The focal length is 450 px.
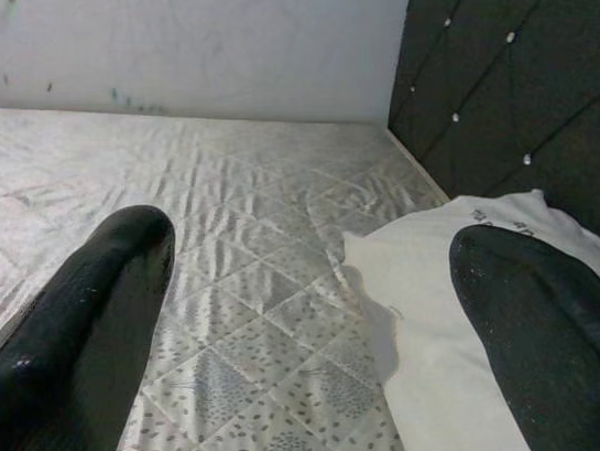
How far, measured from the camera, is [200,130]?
121.5cm

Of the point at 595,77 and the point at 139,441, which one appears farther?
the point at 595,77

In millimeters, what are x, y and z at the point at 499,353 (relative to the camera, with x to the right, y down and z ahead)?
(38, 24, 87)

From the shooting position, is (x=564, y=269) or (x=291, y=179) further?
(x=291, y=179)

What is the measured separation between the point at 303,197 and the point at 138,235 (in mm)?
854

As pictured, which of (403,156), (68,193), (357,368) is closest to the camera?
(357,368)

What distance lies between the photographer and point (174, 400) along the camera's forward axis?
0.492 meters

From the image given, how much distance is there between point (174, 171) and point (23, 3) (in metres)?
0.674

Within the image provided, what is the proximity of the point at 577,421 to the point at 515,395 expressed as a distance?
0.052ft

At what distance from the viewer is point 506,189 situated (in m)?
0.788

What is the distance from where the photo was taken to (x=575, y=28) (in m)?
0.637

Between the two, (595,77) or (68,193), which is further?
(68,193)

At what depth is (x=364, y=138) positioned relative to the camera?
49.62 inches

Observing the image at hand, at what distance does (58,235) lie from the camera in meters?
0.736

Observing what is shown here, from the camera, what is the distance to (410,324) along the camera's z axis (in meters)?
0.487

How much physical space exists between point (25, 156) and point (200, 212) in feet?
1.568

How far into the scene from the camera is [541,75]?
27.76 inches

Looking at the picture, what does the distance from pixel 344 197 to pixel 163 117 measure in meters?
0.650

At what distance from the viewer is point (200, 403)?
493 mm

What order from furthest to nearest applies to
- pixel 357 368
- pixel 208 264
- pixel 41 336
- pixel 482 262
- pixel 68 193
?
pixel 68 193
pixel 208 264
pixel 357 368
pixel 482 262
pixel 41 336

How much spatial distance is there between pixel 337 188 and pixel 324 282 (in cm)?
33.5

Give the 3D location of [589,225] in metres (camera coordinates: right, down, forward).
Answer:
(0.389, 0.000, 0.610)

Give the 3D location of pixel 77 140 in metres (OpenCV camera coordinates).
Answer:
(-0.556, -0.212, 1.089)
